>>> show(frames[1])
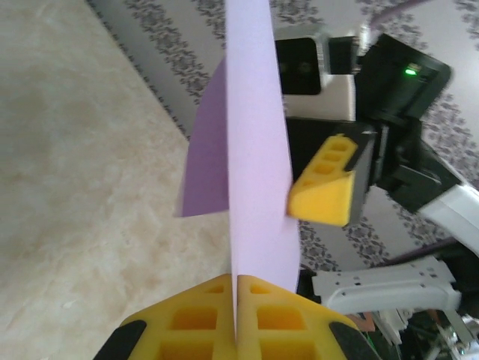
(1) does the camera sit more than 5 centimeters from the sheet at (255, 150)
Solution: Yes.
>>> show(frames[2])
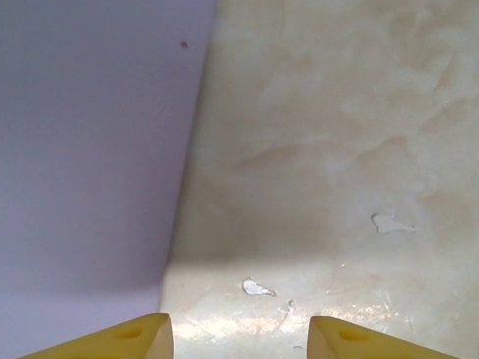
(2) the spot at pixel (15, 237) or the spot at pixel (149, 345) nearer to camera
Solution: The spot at pixel (149, 345).
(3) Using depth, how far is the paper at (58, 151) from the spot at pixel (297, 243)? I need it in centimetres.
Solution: 8.6 centimeters.
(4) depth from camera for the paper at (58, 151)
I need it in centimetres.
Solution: 12.6 centimeters.
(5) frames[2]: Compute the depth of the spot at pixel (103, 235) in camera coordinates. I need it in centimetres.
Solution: 13.0 centimeters.
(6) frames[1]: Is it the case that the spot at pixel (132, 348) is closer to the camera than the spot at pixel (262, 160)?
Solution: Yes.
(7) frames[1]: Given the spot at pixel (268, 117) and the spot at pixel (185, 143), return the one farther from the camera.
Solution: The spot at pixel (185, 143).
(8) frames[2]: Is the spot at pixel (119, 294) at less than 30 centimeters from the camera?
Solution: Yes.
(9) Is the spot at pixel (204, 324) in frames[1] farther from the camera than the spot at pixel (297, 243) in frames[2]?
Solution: No.
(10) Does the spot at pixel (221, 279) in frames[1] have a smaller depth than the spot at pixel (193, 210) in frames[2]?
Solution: Yes.
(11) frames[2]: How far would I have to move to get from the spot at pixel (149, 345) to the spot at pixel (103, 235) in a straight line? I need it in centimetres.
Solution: 6.5 centimeters.
